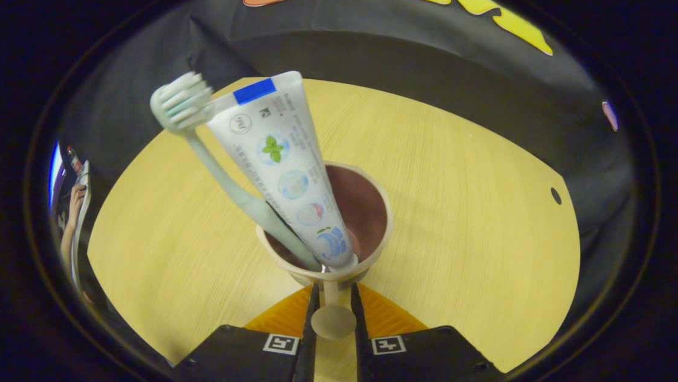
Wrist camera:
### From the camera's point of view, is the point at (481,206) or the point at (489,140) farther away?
the point at (489,140)

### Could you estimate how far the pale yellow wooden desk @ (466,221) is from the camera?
23.0 cm

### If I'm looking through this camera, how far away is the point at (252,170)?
8.5 cm

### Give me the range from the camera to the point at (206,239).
21.0 cm

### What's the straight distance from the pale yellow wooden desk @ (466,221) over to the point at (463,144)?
20.2 cm

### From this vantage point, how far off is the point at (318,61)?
36.1 cm

